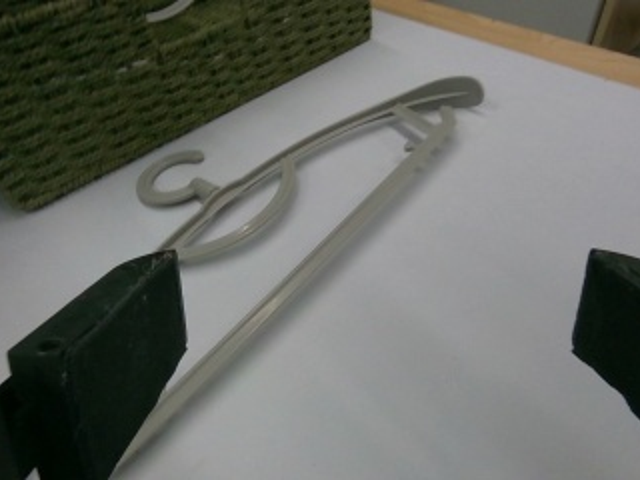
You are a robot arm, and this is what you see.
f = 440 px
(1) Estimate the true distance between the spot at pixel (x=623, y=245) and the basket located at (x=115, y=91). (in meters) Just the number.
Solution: 0.363
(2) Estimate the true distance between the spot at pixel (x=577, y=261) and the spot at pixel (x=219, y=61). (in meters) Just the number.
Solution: 0.314
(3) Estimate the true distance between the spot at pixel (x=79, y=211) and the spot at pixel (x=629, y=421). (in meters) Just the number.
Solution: 0.367
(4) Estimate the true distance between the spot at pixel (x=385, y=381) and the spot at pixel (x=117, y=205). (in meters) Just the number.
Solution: 0.240
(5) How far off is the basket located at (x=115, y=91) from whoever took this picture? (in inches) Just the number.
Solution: 13.1
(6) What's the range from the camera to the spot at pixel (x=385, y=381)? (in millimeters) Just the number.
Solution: 216
